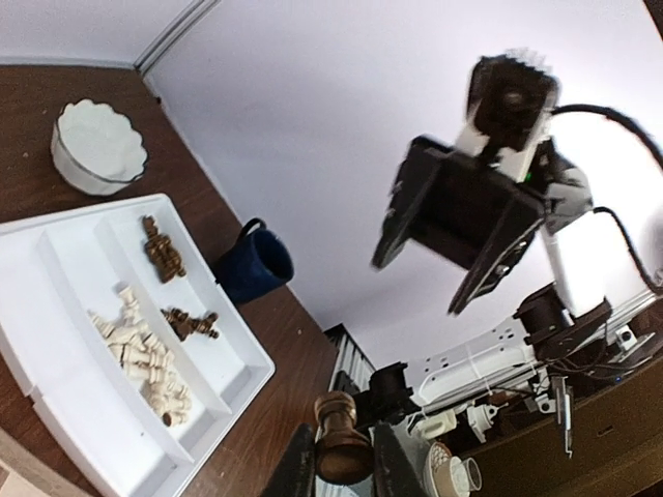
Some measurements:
Input: camera to pixel [330, 340] distance pls
(in cm) No need to be exact.
Output: 74 centimetres
Input: camera to pixel [332, 282] distance pls
(in cm) No need to be exact.
Output: 70 centimetres
Input: camera to pixel [181, 461] distance pls
(in cm) No need to be exact.
Output: 27 centimetres
Input: camera to pixel [431, 153] distance pls
(in cm) No need to be exact.
Output: 19 centimetres
